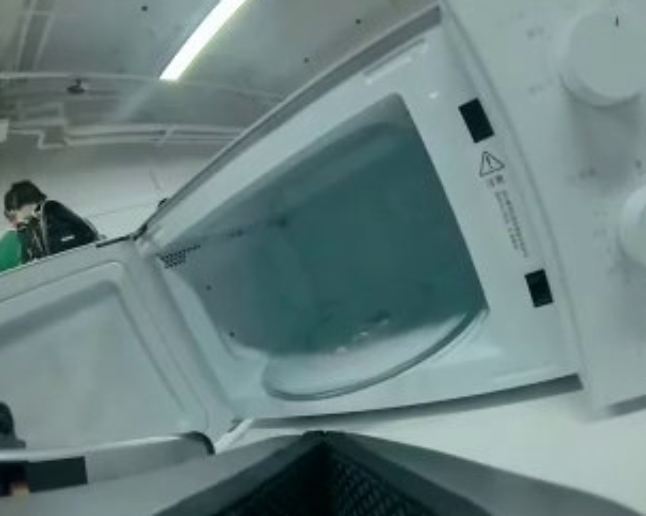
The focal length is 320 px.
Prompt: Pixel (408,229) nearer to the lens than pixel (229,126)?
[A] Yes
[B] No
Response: [A] Yes

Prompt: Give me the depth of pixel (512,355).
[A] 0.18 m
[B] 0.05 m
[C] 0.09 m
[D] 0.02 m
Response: [A] 0.18 m

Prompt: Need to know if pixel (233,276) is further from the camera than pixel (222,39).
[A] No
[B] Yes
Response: [A] No

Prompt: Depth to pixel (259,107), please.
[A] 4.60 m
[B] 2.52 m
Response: [A] 4.60 m

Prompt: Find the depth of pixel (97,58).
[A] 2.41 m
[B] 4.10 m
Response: [A] 2.41 m

